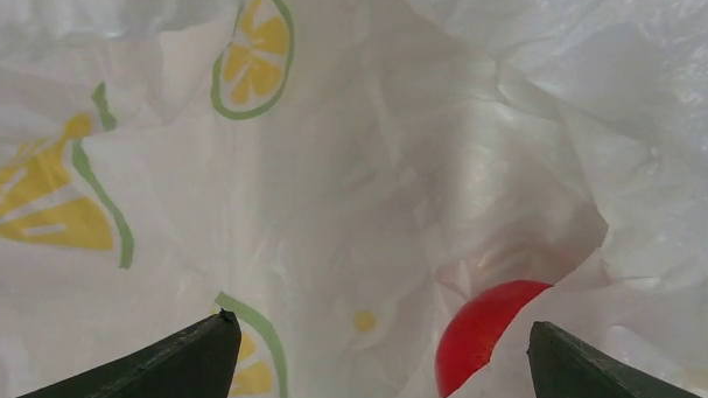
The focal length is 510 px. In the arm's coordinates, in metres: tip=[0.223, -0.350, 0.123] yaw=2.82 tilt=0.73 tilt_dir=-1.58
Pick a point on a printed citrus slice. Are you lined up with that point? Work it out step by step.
Printed citrus slice: at (251, 67)
Where the gripper would land if it went straight down: (447, 265)
Error right in the picture ≈ -0.102 m
Error up in the picture ≈ 0.097 m
Picture right, in the arm's axes = (cos(yaw), sin(yaw)) = (cos(2.82), sin(2.82)) = (-0.949, 0.316)
Picture up, in the arm's axes = (-sin(yaw), cos(yaw)) = (-0.316, -0.949)
Move = error right · picture right + error up · picture up = -0.102 · (-0.949, 0.316) + 0.097 · (-0.316, -0.949) = (0.066, -0.124) m
New position = tip + move = (0.223, -0.350) + (0.066, -0.124) = (0.289, -0.474) m
Distance to move = √(0.066² + (-0.124)²) = 0.140 m
Lined up (within 0.02 m)? 0.140 ≥ 0.02, so no
